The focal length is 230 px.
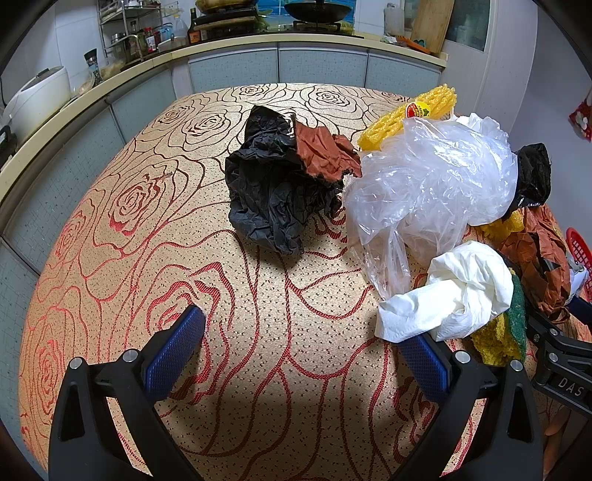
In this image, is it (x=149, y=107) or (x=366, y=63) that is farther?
(x=366, y=63)

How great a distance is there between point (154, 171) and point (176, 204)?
0.240ft

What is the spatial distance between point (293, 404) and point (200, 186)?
0.17 m

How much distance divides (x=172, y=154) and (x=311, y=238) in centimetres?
18.7

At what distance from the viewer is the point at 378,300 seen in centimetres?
11.7

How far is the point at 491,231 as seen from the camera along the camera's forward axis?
0.14m

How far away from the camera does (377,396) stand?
0.287 ft

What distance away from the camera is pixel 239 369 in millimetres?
96

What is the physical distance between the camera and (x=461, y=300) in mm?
75

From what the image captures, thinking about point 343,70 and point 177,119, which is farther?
point 343,70

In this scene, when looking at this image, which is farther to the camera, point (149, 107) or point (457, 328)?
point (149, 107)

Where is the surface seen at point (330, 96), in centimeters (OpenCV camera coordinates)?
(5.6, -23.9, 30.6)

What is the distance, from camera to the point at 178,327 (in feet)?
0.28

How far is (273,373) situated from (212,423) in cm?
4.1

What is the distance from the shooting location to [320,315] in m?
0.11

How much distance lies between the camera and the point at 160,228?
148 mm

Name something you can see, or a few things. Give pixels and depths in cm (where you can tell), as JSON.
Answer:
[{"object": "kitchen counter", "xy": [259, 40]}, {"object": "yellow-green sponge", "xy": [507, 333]}, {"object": "rice cooker", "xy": [33, 99]}, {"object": "clear plastic bag", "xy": [433, 184]}, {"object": "rose-patterned table", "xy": [147, 207], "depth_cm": 16.2}, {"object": "white tissue wad", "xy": [455, 296], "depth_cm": 7.7}]

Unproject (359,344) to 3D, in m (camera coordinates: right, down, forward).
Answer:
(0.032, 0.049, 0.104)
